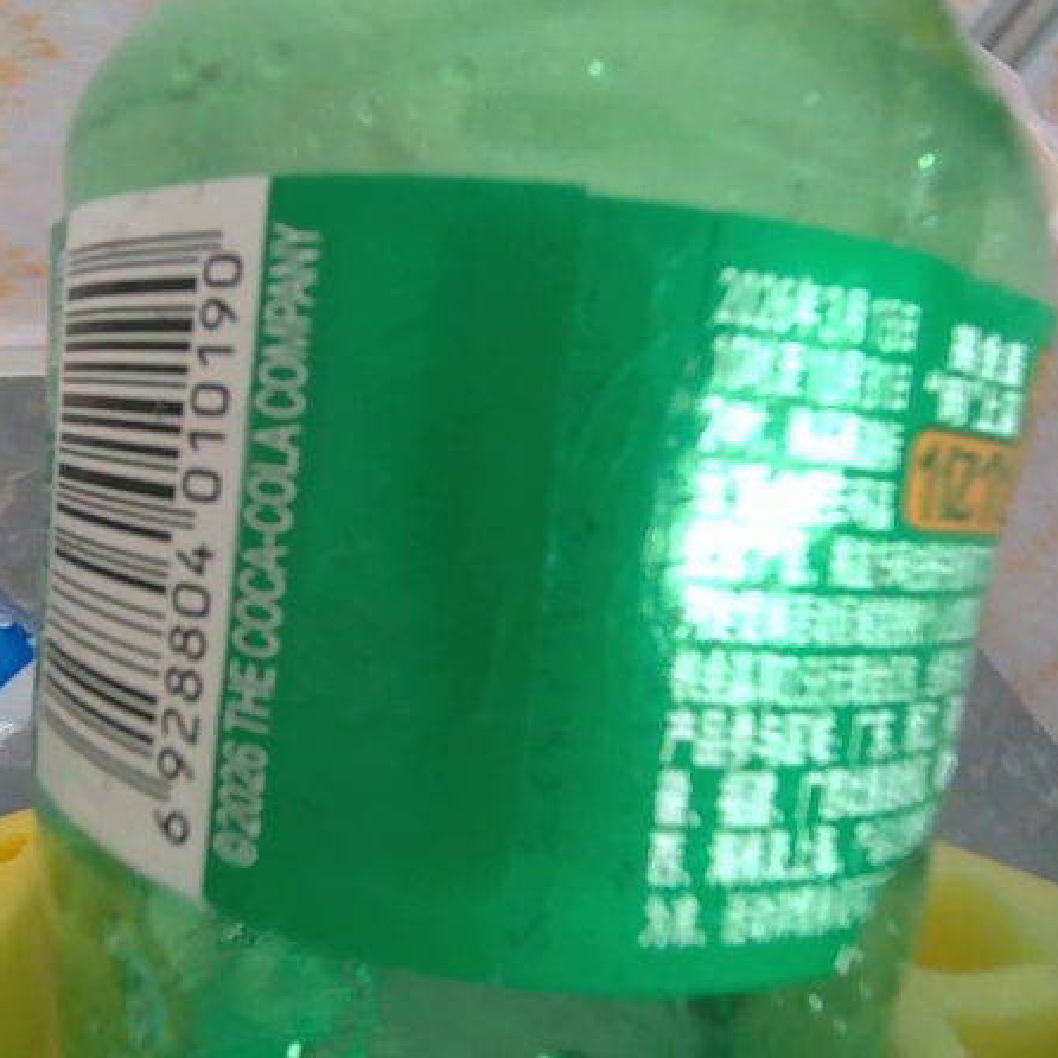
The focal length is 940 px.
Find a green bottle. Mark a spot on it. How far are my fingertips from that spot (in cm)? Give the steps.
Where the fingertips would meet: pixel (410, 836), depth ≈ 9.4 cm
Green bottle: pixel (556, 323), depth ≈ 5.0 cm
Ahead = object depth − fingertip depth = 5.0 − 9.4 = -4.4 cm
Right of the fingertips ≈ 0.7 cm
Down from the fingertips ≈ -4.4 cm
Distance = √(ahead² + right² + down²) = √((-4.4)² + 0.7² + (-4.4)²) = 6.3 cm
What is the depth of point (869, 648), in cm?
5.5
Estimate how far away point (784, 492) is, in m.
0.052
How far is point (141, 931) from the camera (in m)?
0.060
